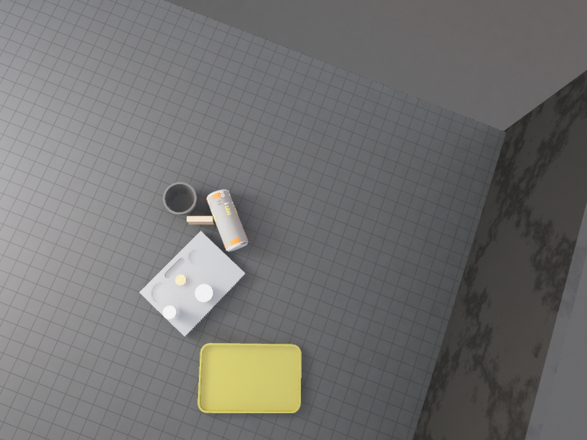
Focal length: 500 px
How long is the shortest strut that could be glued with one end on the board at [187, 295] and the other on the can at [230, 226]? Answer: approx. 0.8 cm
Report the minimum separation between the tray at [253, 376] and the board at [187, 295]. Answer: approx. 4.3 cm
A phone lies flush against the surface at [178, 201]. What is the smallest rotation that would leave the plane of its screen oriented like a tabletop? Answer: approx. 1 deg
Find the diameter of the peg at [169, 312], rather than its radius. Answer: approx. 2.7 cm
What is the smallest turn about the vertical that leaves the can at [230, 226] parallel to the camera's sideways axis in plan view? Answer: approx. 68 deg
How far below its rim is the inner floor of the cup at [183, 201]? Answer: approx. 4.7 cm
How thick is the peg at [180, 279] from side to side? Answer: approx. 2.4 cm
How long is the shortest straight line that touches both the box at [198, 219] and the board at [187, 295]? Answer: approx. 1.8 cm
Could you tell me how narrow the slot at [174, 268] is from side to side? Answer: approx. 1.4 cm
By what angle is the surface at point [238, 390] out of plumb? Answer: approx. 90 deg
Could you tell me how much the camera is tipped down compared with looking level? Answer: approx. 79 deg
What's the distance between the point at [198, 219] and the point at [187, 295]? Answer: approx. 16.9 cm
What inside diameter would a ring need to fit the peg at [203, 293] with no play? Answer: approx. 3.9 cm
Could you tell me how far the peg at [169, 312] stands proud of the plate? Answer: approx. 5.5 cm
